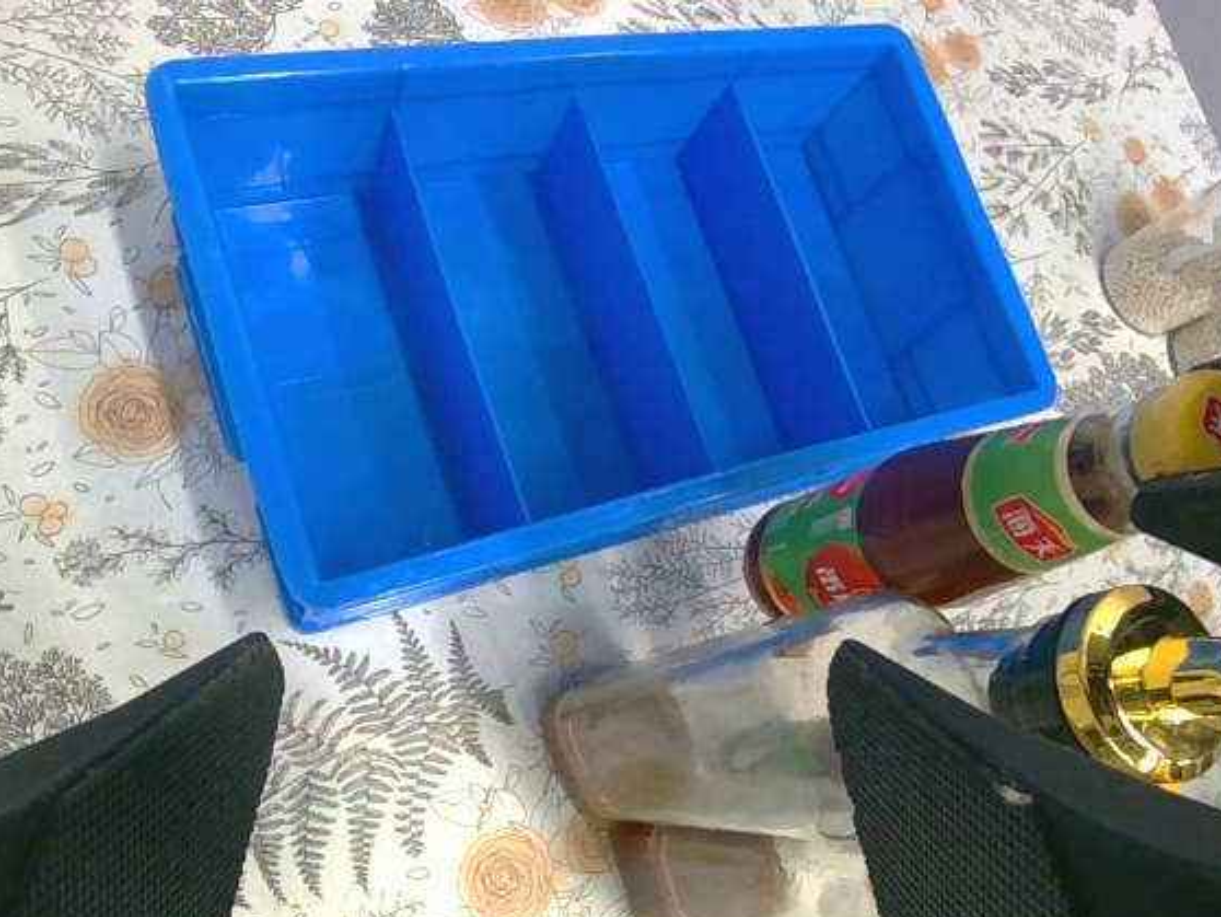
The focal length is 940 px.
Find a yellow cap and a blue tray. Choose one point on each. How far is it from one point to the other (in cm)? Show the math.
Yellow cap: at (1202, 427), depth ≈ 20.6 cm
Blue tray: at (596, 279), depth ≈ 42.5 cm
Offset in the image plane ≈ 15.8 cm
Depth offset = 42.5 - 20.6 = 21.9 cm
Straight-line distance = √(offset in the image plane² + depth offset²) = √(15.8² + 21.9²) = 27.0 cm
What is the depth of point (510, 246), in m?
0.44
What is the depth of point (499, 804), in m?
0.38
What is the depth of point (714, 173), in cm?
46.0
